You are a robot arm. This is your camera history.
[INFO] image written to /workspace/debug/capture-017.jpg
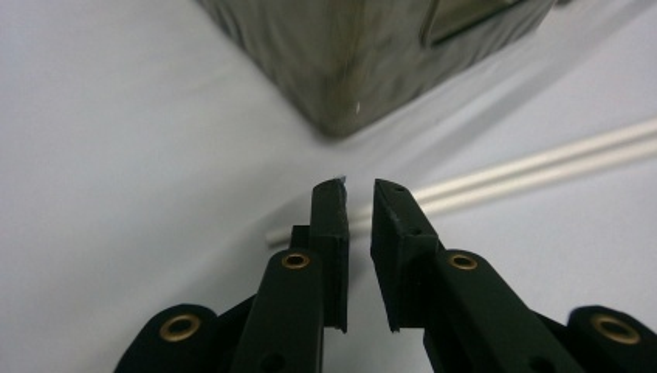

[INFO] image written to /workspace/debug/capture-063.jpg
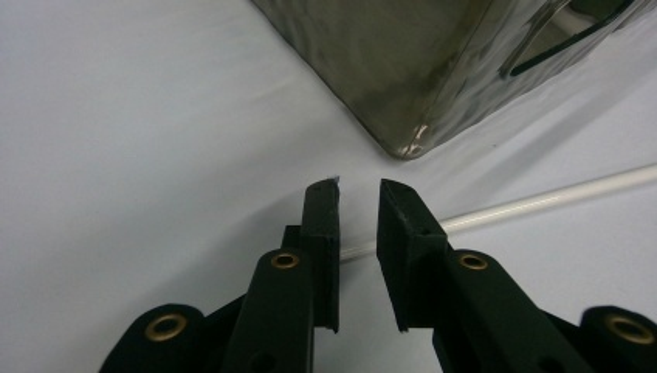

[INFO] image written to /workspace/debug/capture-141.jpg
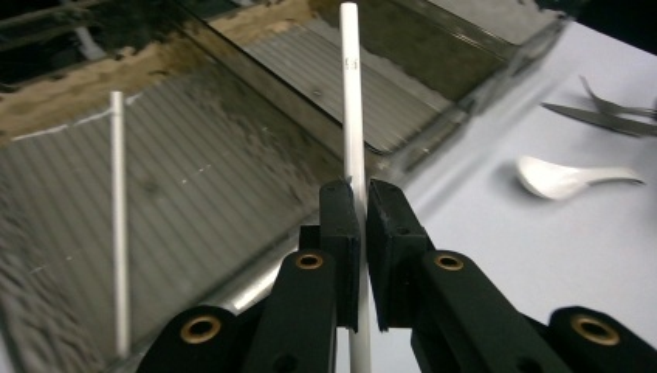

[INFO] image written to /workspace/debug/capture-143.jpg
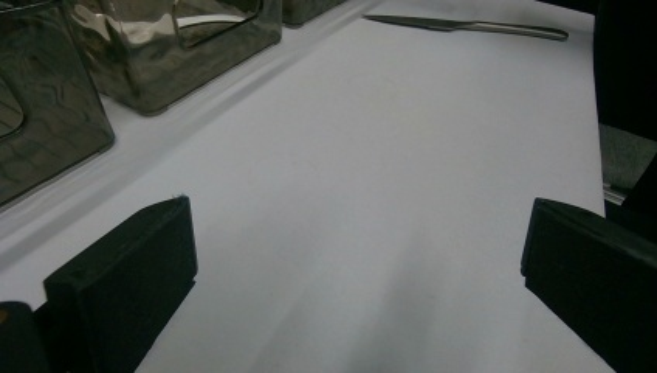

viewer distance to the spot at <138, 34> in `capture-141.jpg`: 295 mm
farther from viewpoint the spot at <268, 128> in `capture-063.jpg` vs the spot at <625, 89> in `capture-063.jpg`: the spot at <625, 89> in `capture-063.jpg`
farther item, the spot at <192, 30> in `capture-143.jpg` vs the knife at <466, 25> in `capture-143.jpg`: the knife at <466, 25> in `capture-143.jpg`
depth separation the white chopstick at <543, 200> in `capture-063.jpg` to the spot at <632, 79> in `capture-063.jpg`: 43 mm
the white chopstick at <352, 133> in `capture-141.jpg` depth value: 118 mm
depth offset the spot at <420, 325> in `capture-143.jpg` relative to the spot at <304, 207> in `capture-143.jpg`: -36 mm
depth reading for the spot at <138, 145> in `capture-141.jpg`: 272 mm
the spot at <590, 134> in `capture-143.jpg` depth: 257 mm
